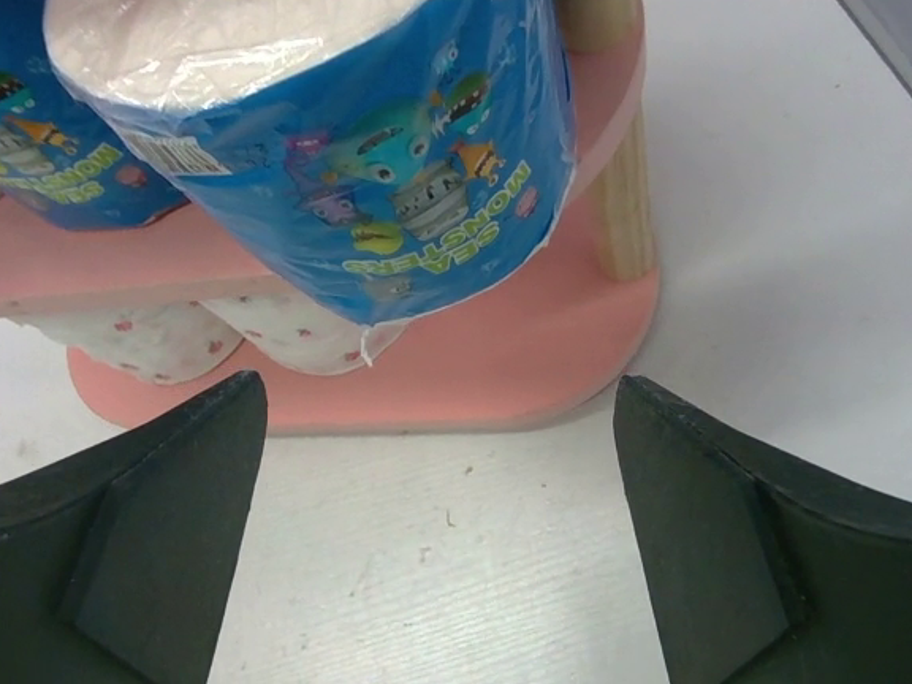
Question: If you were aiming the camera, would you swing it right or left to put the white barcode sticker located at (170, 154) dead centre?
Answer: Left.

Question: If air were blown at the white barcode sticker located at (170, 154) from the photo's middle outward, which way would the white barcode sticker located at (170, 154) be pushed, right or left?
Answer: Left.

